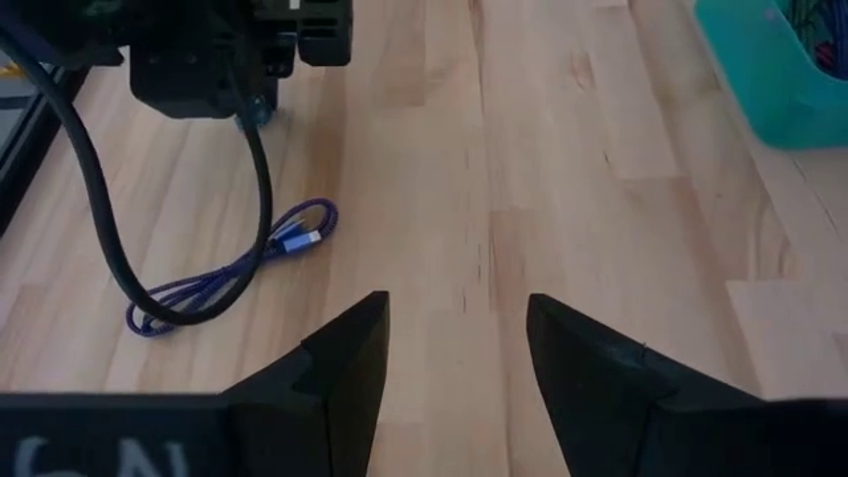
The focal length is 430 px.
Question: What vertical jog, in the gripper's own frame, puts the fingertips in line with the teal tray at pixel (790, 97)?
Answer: 0.050 metres up

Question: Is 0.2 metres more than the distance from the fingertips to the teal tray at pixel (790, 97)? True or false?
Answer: false

